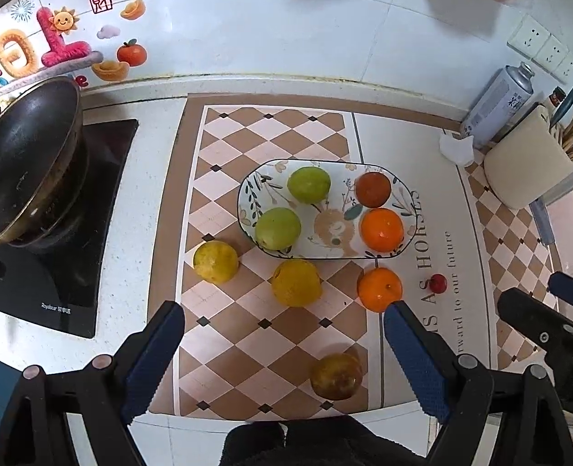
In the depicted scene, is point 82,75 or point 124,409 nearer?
point 124,409

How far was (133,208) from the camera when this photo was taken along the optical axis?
404 millimetres

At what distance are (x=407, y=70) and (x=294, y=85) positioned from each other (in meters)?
0.231

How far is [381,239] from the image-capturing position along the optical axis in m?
0.372

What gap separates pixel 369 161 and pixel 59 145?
559 millimetres

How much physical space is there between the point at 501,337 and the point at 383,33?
59.2 cm

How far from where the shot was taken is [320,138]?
19.05 inches

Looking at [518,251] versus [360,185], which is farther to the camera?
[518,251]

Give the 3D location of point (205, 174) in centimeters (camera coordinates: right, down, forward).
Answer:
(-13.3, -9.6, 43.6)

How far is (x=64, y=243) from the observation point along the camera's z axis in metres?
0.363

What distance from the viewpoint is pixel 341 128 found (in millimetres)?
499

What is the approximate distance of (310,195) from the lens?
39.0cm

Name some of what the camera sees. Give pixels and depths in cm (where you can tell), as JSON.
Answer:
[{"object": "brownish fruit", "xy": [336, 376], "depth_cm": 29.9}, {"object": "oval patterned plate", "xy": [341, 250], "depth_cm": 39.7}, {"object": "cream utensil holder", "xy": [528, 170]}, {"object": "dark red fruit", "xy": [372, 189], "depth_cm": 39.4}, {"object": "dark wok", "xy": [23, 160]}, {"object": "orange", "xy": [381, 229], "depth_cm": 37.1}]

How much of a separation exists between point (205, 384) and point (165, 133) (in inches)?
16.72

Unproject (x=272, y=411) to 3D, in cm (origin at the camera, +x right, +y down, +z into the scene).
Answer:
(-1.9, 24.2, 32.4)

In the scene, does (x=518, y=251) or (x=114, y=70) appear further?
(x=518, y=251)

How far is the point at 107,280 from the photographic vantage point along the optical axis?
360 millimetres

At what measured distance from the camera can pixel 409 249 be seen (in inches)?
16.74
